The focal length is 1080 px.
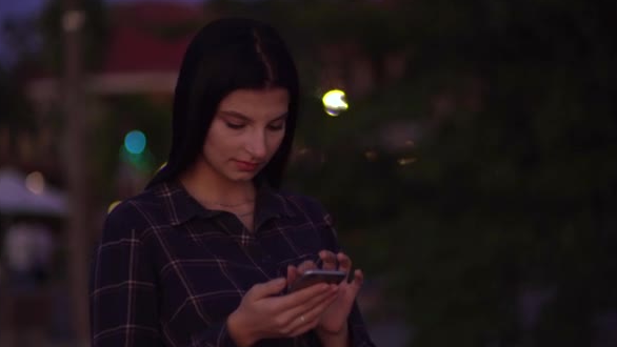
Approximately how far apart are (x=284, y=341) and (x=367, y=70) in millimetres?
4237

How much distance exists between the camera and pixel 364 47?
233 inches

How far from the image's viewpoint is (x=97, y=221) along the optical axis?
21.9m

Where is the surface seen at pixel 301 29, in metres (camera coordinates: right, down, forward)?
(-0.04, -0.85, 6.36)

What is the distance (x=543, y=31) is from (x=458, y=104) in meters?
0.57

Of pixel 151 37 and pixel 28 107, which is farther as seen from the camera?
pixel 28 107

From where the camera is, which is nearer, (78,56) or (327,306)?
(327,306)

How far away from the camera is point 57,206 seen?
1984 cm

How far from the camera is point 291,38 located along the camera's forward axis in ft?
21.6

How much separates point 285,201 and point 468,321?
312 centimetres

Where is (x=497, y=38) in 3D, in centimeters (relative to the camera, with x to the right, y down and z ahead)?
(93, -67, 534)

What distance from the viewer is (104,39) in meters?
16.0

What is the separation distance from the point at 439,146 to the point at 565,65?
71 centimetres

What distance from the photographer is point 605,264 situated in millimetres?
4931

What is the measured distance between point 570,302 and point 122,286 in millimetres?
3631

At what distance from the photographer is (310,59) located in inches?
250

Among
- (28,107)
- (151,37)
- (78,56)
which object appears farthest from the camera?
(28,107)

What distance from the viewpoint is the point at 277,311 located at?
169 centimetres

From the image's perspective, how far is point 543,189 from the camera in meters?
4.96

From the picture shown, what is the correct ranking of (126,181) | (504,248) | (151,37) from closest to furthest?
(504,248) < (151,37) < (126,181)

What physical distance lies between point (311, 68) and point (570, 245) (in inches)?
80.9

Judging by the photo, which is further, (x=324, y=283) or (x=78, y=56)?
(x=78, y=56)

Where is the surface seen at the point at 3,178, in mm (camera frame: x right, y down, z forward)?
(-5343, 83, 18886)
